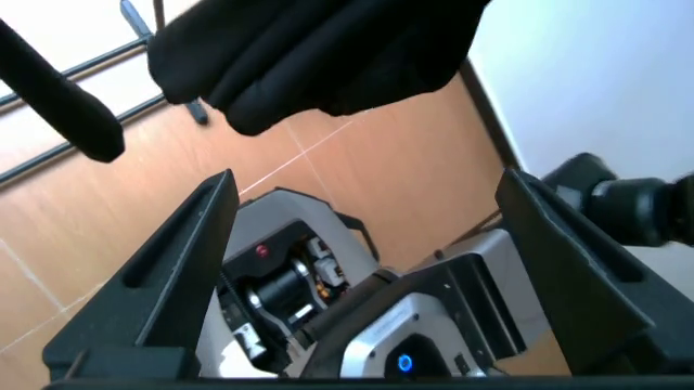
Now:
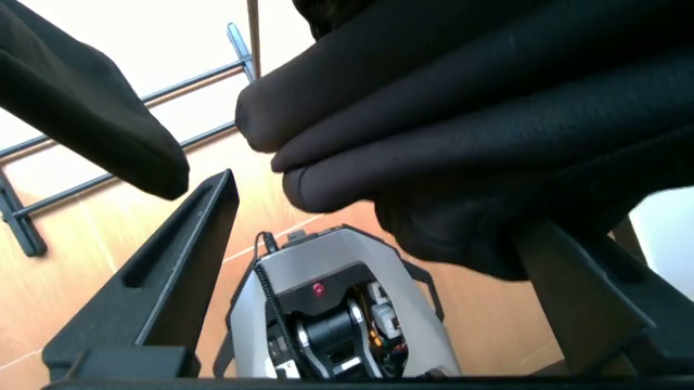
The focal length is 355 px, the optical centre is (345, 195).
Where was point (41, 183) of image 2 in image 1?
out of view
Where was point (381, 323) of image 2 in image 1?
[325, 275]
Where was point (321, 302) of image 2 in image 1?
[266, 264]
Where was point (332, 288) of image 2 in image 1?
[275, 249]
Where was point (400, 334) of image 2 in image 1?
[344, 280]
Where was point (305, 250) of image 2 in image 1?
[242, 216]
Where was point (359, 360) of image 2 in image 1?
[311, 306]
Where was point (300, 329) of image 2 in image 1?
[251, 293]
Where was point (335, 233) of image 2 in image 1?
[269, 196]
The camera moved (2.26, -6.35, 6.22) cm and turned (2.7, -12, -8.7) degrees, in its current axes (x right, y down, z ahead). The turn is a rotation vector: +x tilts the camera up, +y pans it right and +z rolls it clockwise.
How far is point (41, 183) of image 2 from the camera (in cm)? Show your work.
Same point in image 1: out of view, so can't triangulate
Depth by eye ≈ 97.1 cm
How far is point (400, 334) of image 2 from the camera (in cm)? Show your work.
Same point in image 1: (344, 280)
Lens distortion: small
Without the rotation = (344, 280) rotated by (-2.7, 12, 8.7) degrees = (405, 304)
Disparity in y = 304 − 334 = -30 px
Pixels from centre = 304 − 195 = 109 px
Depth = (focal length × move down − pixels from centre × move ahead) ÷ disparity = (355 × (-6.35) − 109 × 6.22) ÷ (-30) = (-2254.25 − 677.98) ÷ (-30) = -2932.23 ÷ (-30) = 97.7 cm
